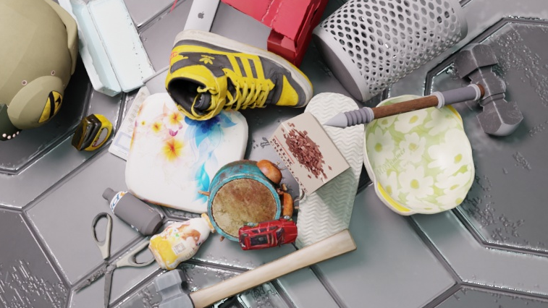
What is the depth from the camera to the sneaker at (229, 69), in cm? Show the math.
Opposite edges: (169, 56), (308, 102)
Real span across the view ≈ 22.8 cm
Span in the image = √((308 - 169)² + (102 - 56)²) = 146 px
Focal length ≈ 660 px
Depth = focal length × real span / span in the image = 660 × 22.8 / 146 = 103.1 cm
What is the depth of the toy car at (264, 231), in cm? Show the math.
Opposite edges: (238, 240), (297, 227)
Real span across the view ≈ 9.1 cm
Span in the image = √((297 - 238)² + (240 - 227)²) = 60 px
Depth = focal length × real span / span in the image = 660 × 9.1 / 60 = 100.1 cm
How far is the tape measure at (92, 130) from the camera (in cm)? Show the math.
Opposite edges: (72, 135), (112, 135)
Real span across the view ≈ 7.0 cm
Span in the image = 112 - 72 = 40 px
Depth = focal length × real span / span in the image = 660 × 7.0 / 40 = 115.5 cm
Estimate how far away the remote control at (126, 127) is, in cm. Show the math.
Opposite edges: (144, 85), (119, 158)
Real span across the view ≈ 13.4 cm
Span in the image = √((144 - 119)² + (158 - 85)²) = 77 px
Depth = focal length × real span / span in the image = 660 × 13.4 / 77 = 114.9 cm
